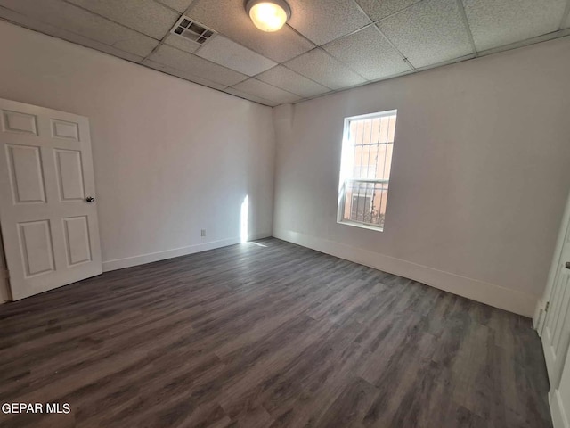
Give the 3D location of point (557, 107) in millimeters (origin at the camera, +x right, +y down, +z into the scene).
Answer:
(2595, -1012, 2199)

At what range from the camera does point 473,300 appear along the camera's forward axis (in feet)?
8.85

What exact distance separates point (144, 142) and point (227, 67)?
60.9 inches

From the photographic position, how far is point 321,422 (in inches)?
51.5

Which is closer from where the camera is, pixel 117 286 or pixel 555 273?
pixel 555 273

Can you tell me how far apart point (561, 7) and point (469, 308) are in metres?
2.73

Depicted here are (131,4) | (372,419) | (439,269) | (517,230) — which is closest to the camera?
(372,419)

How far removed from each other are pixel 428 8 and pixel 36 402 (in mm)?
3828

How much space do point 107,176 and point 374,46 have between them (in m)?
3.55

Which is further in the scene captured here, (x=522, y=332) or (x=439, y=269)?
(x=439, y=269)

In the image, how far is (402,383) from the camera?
158cm

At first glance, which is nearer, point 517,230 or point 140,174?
point 517,230

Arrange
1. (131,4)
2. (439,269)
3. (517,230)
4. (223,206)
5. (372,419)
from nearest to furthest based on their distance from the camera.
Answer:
(372,419), (131,4), (517,230), (439,269), (223,206)

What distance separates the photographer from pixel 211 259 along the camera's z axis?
3699mm

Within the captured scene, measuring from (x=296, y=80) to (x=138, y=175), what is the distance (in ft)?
8.65

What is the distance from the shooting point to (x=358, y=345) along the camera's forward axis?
1926mm

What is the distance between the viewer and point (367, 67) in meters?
2.88

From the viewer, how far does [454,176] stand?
9.18 ft

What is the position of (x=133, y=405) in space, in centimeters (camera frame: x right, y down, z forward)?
(-89, 112, 135)

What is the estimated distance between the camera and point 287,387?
1.51 m

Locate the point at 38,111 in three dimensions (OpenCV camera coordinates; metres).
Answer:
(-2.52, -1.05, 2.37)

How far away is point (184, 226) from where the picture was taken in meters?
3.85

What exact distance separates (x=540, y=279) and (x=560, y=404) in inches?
59.8
